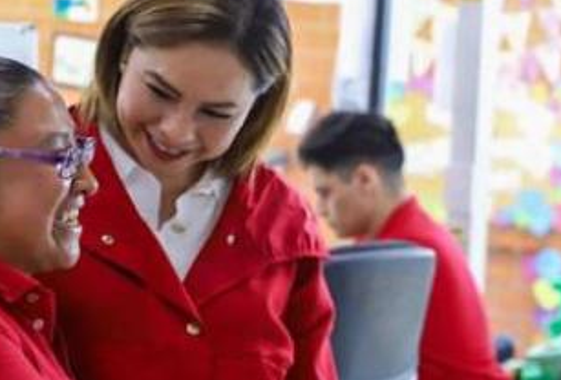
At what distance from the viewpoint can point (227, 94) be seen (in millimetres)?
1946

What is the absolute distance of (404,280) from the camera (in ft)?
10.4

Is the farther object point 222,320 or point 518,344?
point 518,344

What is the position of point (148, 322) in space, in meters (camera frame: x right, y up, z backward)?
(-0.15, -0.16, -1.87)

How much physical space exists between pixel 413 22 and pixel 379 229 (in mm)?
2501

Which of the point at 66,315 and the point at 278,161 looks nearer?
the point at 66,315

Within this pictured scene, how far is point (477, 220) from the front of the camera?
4.23 m

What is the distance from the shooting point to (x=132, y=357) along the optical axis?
186 cm

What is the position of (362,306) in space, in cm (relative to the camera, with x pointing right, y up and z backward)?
(16, -23, -307)

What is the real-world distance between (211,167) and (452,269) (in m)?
1.84

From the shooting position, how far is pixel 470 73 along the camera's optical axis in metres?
4.09

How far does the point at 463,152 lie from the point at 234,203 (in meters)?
2.19

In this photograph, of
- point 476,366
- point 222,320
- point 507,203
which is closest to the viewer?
point 222,320

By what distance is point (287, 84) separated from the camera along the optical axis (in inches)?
81.3

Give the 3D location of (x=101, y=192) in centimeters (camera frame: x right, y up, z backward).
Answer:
(-22, 0, -191)

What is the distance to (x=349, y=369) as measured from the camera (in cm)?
312

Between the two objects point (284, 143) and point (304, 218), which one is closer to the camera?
point (304, 218)

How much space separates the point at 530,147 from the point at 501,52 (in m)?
0.39

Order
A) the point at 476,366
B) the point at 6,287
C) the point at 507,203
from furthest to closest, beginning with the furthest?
the point at 507,203 → the point at 476,366 → the point at 6,287

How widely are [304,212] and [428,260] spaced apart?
3.96 ft

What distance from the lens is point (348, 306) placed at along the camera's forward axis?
305cm

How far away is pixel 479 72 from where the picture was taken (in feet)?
13.4

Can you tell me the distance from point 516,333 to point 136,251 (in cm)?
464
